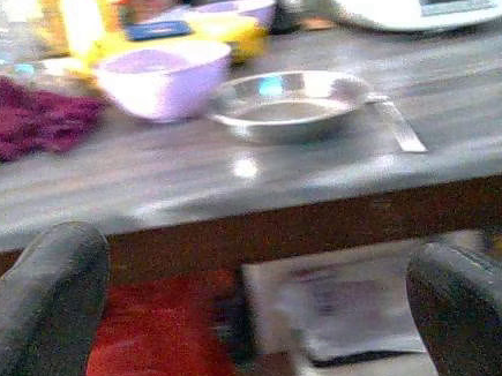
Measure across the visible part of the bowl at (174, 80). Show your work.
True size ≈ 12.5 cm
Edge pixels: (109, 95), (227, 68)
Size in pixels = √((227 − 109)² + (95 − 68)²) = 121 px
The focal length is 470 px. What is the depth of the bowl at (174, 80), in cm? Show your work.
Depth = focal length × true size ÷ size in pixels = 470 × 12.5 ÷ 121 = 48.6 cm
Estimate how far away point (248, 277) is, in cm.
97.1
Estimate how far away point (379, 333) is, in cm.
82.7
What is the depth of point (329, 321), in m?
0.859
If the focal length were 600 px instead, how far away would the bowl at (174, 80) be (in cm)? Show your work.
Depth = focal length × true size ÷ size in pixels = 600 × 12.5 ÷ 121 = 62.0 cm
